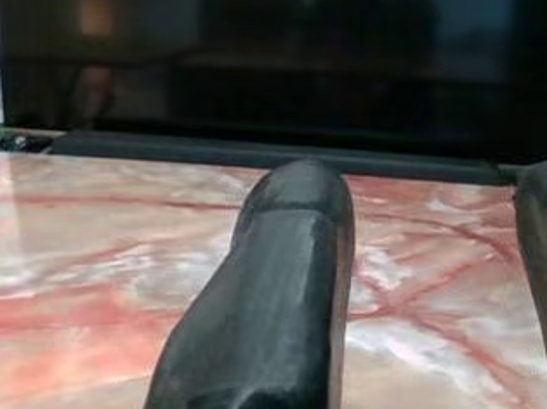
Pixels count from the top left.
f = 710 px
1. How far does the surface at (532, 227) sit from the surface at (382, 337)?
The real-world distance between the surface at (382, 337) and the surface at (532, 227) is approximately 15.0 inches.
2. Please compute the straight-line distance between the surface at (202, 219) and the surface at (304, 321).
The straight-line distance between the surface at (202, 219) and the surface at (304, 321) is 24.5 inches.
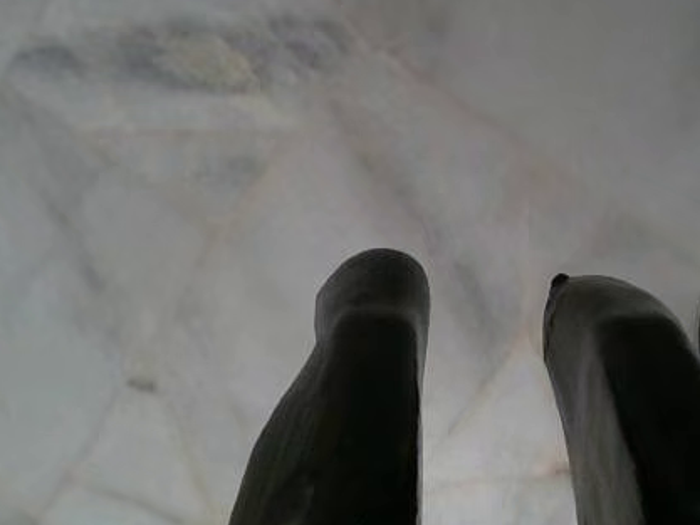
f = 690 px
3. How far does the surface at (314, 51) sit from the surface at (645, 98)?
The real-world distance between the surface at (645, 98) and the surface at (314, 51) is approximately 13.2 inches.
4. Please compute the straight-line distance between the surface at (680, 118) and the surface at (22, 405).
The straight-line distance between the surface at (680, 118) and the surface at (22, 405) is 30.7 inches.
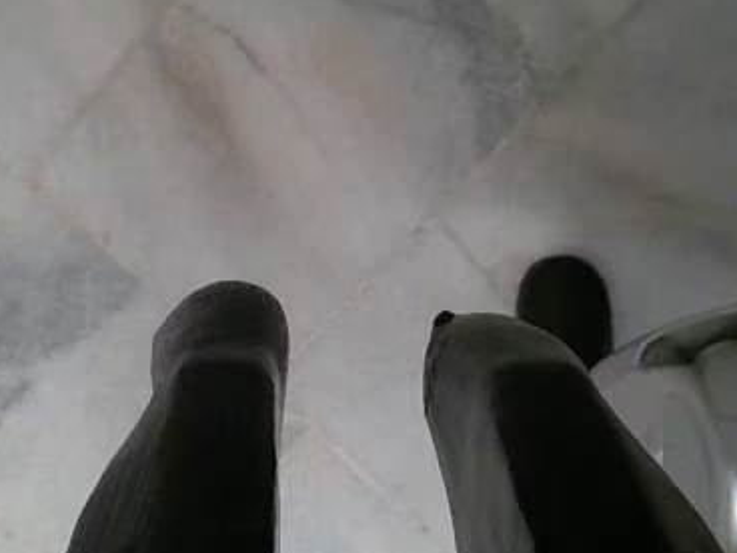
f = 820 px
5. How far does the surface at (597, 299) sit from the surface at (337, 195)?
The real-world distance between the surface at (337, 195) and the surface at (597, 299) is approximately 8.6 inches.
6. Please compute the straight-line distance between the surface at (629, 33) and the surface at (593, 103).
The straight-line distance between the surface at (629, 33) and the surface at (593, 103) is 2.4 inches.
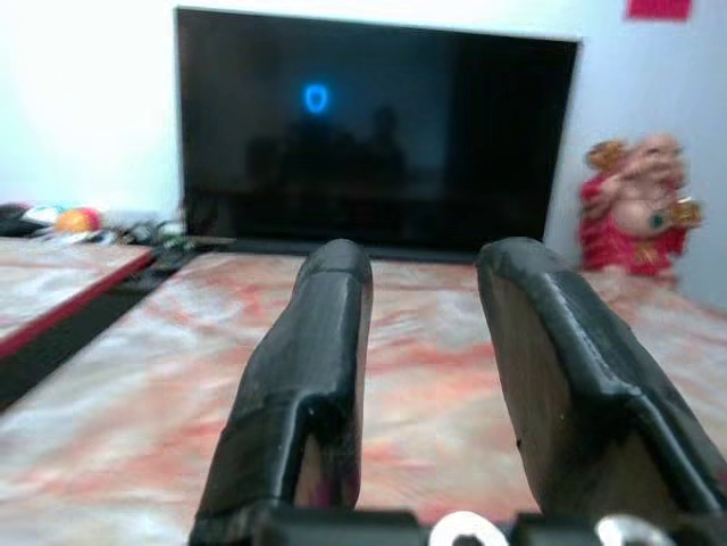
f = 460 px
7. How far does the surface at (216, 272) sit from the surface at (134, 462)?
The real-world distance between the surface at (134, 462) and the surface at (216, 272) is approximately 18.9 inches.
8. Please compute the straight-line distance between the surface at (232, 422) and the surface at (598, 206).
The straight-line distance between the surface at (232, 422) and the surface at (598, 206) is 52.8 inches.
